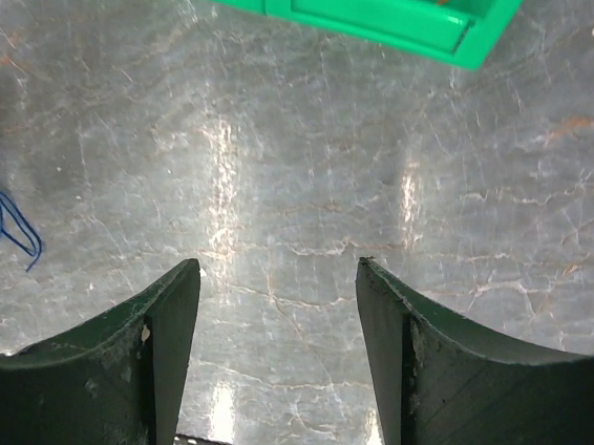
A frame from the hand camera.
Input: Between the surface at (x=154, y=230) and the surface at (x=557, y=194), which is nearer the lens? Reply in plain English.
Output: The surface at (x=557, y=194), by the look of it.
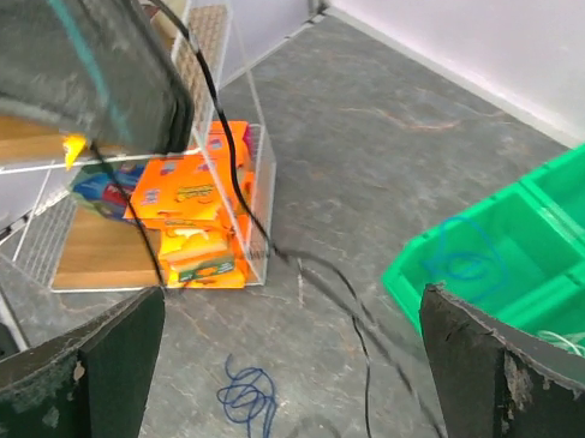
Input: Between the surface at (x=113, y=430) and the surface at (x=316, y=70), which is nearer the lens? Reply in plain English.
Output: The surface at (x=113, y=430), by the look of it.
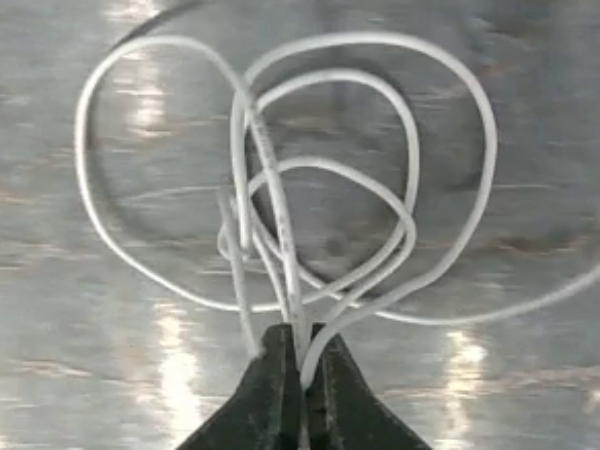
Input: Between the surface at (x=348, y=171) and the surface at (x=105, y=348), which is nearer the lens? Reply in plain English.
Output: The surface at (x=348, y=171), by the look of it.
